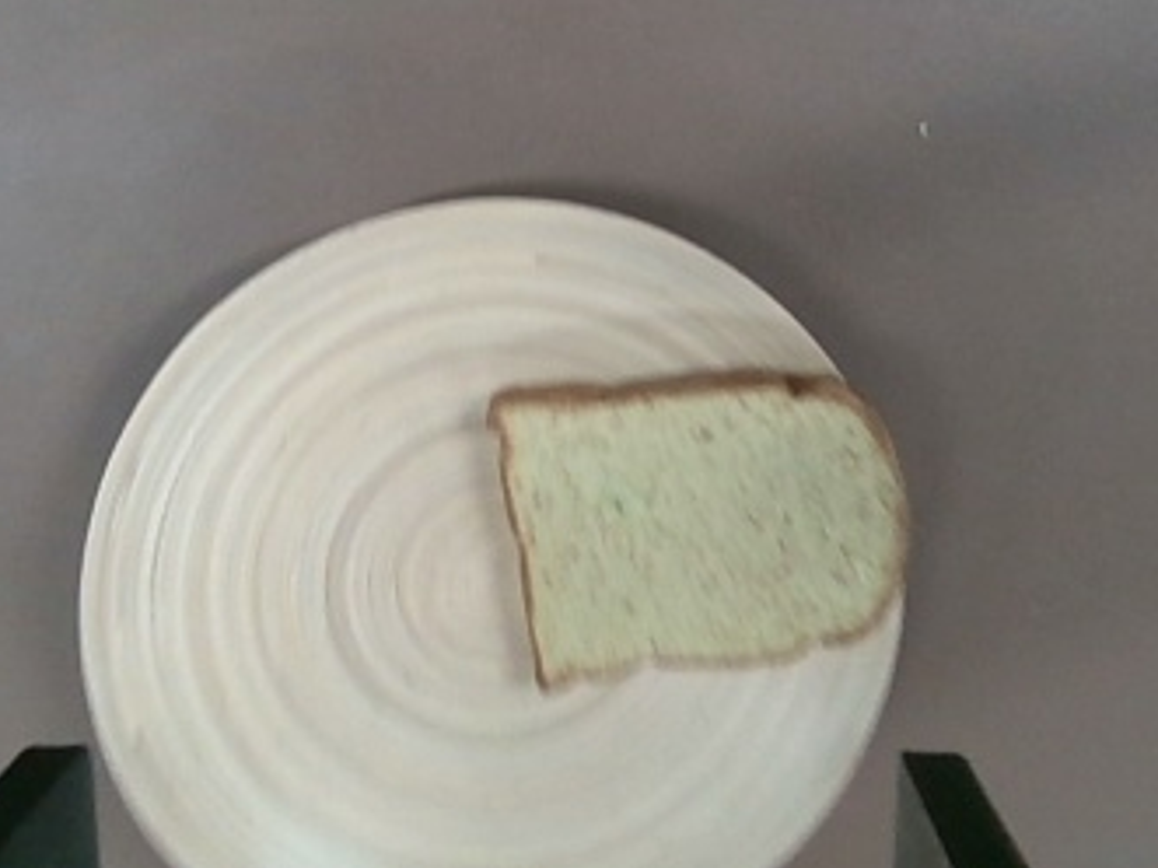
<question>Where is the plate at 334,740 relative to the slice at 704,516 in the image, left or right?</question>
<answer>left</answer>
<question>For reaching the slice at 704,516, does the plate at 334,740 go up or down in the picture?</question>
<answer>up</answer>
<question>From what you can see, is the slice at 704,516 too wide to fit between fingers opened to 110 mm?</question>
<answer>yep</answer>
